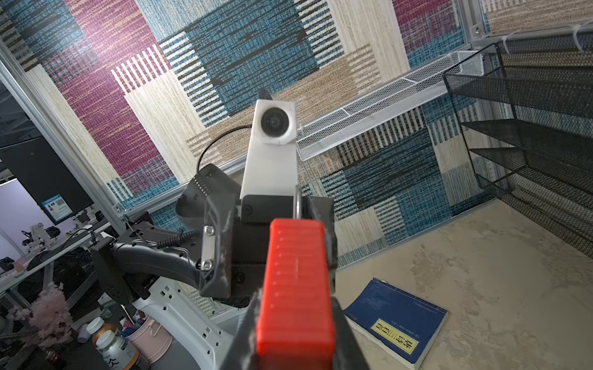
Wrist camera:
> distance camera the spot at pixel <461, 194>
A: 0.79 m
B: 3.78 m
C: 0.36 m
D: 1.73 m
A: 0.79 m
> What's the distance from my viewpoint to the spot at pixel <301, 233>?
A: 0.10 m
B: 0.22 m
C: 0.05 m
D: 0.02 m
A: 0.10 m
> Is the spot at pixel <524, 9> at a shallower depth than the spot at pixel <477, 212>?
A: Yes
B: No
A: Yes
